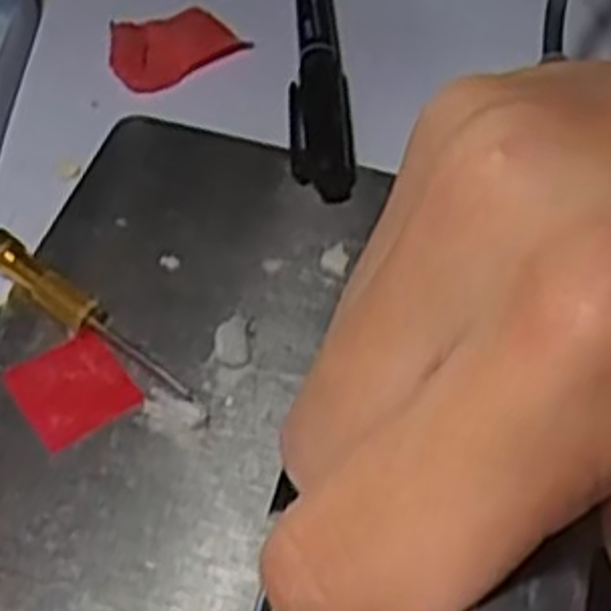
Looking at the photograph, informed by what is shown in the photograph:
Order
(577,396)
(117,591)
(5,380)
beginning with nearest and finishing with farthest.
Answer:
(577,396)
(117,591)
(5,380)

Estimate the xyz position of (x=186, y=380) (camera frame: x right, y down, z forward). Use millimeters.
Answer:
(-25, 16, 241)

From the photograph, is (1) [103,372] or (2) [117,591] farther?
(1) [103,372]

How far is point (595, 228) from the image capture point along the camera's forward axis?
13.0cm

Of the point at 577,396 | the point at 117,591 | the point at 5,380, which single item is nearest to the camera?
the point at 577,396

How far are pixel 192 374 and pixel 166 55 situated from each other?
11.1 centimetres

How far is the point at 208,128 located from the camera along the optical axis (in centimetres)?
29.4

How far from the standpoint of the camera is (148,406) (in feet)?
0.770

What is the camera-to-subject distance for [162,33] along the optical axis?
319 millimetres

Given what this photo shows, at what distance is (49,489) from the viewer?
0.737ft

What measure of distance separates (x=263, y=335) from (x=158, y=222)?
0.043 m

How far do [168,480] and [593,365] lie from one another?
121mm

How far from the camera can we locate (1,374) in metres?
0.240

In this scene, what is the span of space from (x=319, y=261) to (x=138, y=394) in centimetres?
5.5

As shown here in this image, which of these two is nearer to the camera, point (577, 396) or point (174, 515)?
point (577, 396)

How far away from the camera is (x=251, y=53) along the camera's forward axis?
1.034ft

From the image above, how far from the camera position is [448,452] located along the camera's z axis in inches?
5.08

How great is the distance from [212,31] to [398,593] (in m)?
0.225

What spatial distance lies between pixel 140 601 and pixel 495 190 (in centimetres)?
11.1

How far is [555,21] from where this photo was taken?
277 millimetres

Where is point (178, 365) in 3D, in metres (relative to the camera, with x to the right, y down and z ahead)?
(-0.027, 0.013, 0.244)

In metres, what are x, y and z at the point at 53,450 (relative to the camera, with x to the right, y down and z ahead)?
(-0.051, 0.029, 0.231)

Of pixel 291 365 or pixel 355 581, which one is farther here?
pixel 291 365
